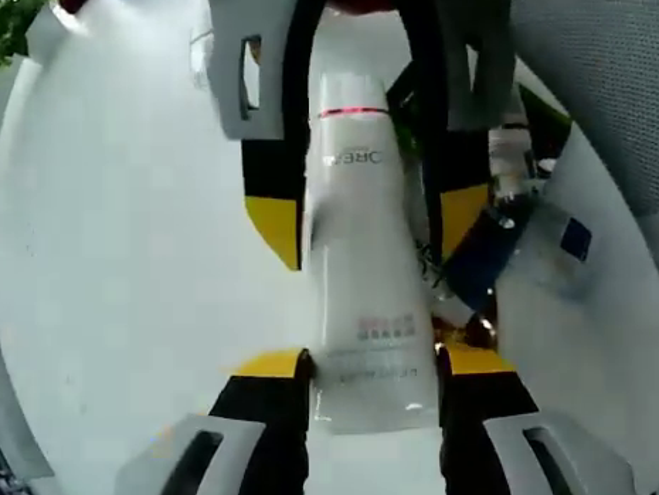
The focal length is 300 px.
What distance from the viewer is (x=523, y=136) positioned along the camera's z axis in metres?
0.125

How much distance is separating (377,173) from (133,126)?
0.823 feet

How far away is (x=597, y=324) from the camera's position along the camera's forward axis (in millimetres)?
132

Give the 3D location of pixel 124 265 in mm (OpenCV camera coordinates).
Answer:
(-184, 21, 221)

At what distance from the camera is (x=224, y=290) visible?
0.193 m

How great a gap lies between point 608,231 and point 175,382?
0.336m

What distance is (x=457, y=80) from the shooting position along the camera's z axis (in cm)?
7.5

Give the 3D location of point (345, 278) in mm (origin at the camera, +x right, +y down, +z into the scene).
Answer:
(6, 13, 124)

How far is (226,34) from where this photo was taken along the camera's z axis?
0.069 m

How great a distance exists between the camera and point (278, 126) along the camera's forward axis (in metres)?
0.088

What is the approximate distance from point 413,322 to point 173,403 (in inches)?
8.38

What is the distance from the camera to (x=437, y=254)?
5.19 inches

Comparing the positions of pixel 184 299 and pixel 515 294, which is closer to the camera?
pixel 515 294

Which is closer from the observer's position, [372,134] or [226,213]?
[372,134]

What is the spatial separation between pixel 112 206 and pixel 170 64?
14.9cm

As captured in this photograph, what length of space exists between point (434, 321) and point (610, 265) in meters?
0.128

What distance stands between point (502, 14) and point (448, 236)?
0.088 meters

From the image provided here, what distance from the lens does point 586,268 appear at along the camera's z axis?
0.137 meters

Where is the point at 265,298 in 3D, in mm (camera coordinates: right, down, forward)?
(-40, 32, 186)

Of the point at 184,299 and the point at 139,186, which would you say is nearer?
the point at 184,299

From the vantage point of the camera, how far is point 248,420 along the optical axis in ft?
0.223
